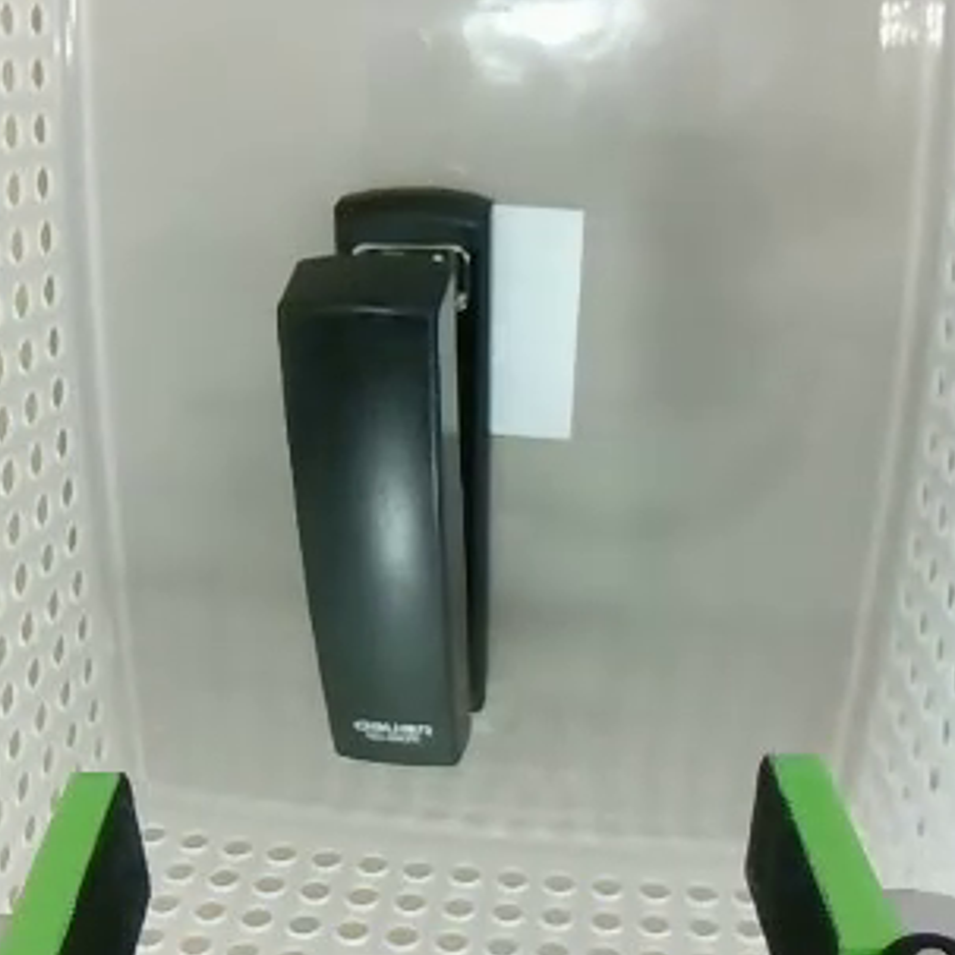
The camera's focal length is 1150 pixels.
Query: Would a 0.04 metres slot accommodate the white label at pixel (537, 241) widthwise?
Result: yes
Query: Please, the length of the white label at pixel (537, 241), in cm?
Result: around 4.9 centimetres
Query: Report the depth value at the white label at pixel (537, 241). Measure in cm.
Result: around 23.6 centimetres
